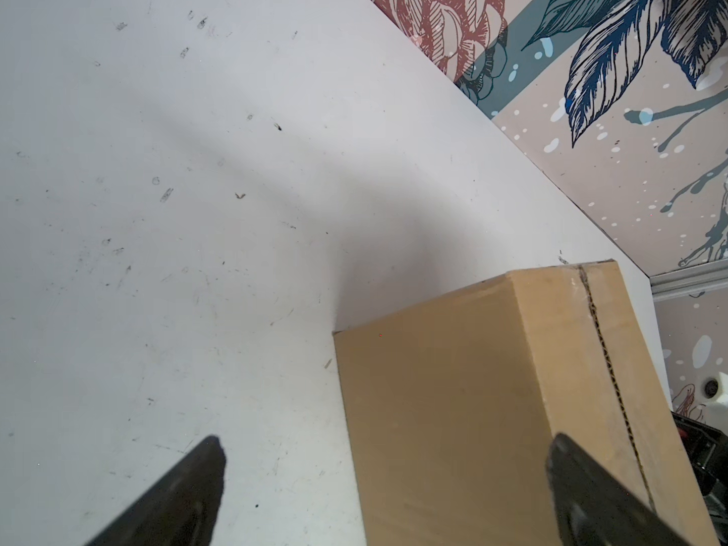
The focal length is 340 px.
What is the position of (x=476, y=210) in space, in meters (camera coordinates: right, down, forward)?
(0.145, -0.076, 0.426)

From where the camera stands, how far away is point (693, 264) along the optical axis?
26.92 inches

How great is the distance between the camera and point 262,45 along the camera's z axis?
31.2 cm

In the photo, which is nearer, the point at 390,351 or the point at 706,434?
the point at 390,351

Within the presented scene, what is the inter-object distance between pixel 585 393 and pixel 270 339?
0.193m

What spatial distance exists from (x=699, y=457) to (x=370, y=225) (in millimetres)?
373

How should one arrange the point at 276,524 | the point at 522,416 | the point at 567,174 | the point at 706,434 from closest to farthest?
the point at 522,416, the point at 276,524, the point at 706,434, the point at 567,174

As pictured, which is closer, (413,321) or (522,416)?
(522,416)

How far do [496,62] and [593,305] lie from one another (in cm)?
44.1

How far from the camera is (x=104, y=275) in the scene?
208mm

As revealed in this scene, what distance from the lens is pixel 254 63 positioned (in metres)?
0.302

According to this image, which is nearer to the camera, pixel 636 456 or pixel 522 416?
pixel 522 416

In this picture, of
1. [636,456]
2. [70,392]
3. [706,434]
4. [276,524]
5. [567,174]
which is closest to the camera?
[636,456]

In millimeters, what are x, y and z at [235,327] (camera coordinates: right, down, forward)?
(-86, 34, 238)

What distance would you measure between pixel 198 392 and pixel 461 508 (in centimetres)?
16.1

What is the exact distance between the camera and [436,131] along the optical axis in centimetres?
42.6

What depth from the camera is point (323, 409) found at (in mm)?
255

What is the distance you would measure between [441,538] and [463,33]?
543mm

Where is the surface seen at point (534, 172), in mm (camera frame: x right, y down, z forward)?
(289, -159, 548)

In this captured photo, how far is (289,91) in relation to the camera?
1.033 feet

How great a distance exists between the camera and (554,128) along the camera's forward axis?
54.0 cm

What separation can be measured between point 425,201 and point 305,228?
0.154 metres

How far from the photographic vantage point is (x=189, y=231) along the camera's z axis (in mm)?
238
